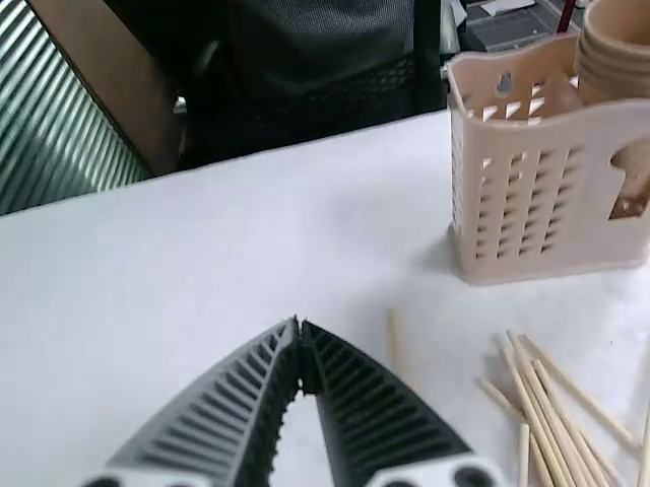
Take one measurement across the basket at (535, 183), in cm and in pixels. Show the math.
Real span ≈ 15.6 cm
Opposite edges: (549, 41), (550, 275)
Span in pixels = √((550 - 549)² + (275 - 41)²) = 234 px
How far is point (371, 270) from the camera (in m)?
0.370
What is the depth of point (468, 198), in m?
0.285
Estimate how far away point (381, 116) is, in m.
0.758
